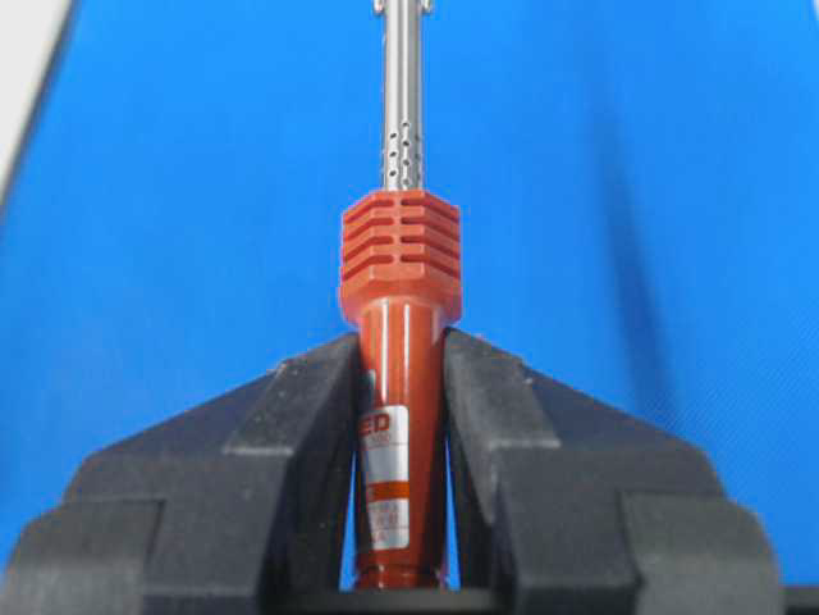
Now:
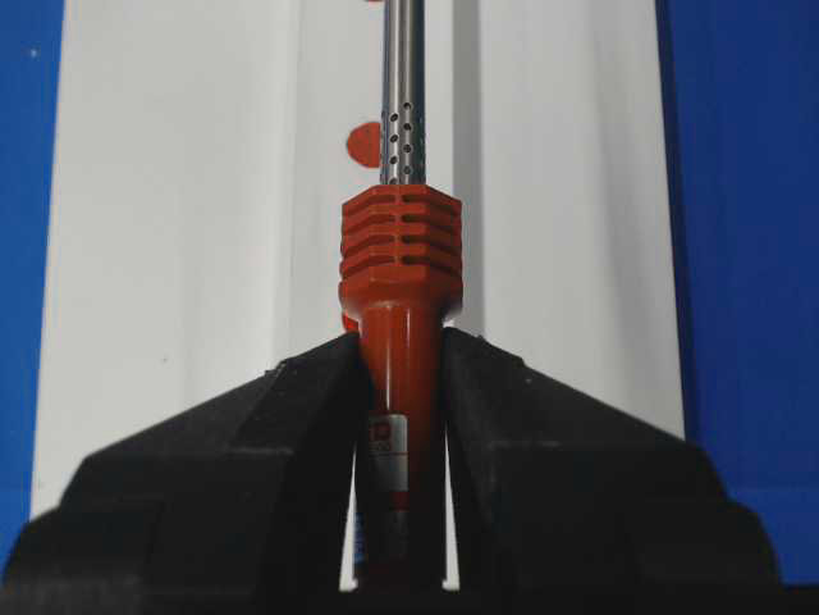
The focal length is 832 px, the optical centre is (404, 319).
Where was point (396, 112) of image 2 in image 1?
moved
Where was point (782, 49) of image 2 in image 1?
out of view
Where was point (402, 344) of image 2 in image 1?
moved
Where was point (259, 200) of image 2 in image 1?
out of view
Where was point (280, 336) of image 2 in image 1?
out of view
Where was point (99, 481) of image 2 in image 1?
on the gripper
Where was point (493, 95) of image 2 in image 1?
out of view
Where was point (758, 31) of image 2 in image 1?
out of view
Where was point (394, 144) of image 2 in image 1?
moved
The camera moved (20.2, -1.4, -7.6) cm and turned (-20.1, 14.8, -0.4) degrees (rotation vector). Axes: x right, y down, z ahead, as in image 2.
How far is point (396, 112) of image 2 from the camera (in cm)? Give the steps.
Same point in image 1: it moved, so can't triangulate
Depth: about 15.9 cm
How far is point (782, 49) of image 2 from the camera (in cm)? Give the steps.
Same point in image 1: out of view, so can't triangulate
Depth: about 33.5 cm
